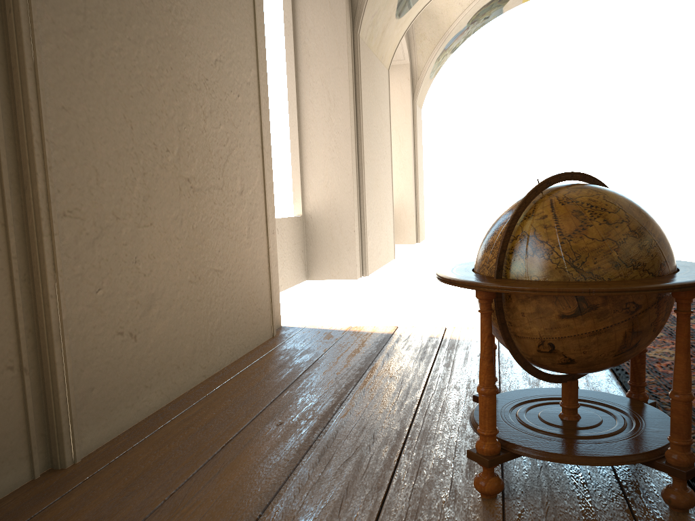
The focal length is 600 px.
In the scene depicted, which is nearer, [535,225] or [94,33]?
[535,225]

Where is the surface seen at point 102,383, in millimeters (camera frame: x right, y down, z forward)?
(-1426, 648, 3506)

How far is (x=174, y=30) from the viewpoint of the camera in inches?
171

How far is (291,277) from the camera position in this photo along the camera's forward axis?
32.2 ft

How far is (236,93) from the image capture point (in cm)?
539

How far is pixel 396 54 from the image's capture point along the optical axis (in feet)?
56.4

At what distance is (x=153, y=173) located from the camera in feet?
13.3

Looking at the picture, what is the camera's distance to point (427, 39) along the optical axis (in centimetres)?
1700

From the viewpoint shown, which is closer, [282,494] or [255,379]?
[282,494]

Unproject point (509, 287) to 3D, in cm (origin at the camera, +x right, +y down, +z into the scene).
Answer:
(65, 6, 243)

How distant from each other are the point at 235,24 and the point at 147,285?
2.72 meters

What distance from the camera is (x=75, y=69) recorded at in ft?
10.9

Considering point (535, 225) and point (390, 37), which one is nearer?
point (535, 225)

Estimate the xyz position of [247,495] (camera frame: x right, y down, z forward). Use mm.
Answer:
(-468, 1044, 2815)

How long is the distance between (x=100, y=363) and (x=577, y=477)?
2637 mm

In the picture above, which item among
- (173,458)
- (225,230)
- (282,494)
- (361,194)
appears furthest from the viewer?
(361,194)

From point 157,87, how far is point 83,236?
4.34 feet

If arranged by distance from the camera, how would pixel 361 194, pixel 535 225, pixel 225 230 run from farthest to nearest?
pixel 361 194 → pixel 225 230 → pixel 535 225

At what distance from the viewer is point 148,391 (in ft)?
13.0

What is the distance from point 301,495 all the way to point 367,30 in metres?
9.66

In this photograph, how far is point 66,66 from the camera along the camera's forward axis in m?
3.24

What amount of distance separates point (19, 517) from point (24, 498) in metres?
0.19

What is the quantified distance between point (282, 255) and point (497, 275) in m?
6.96
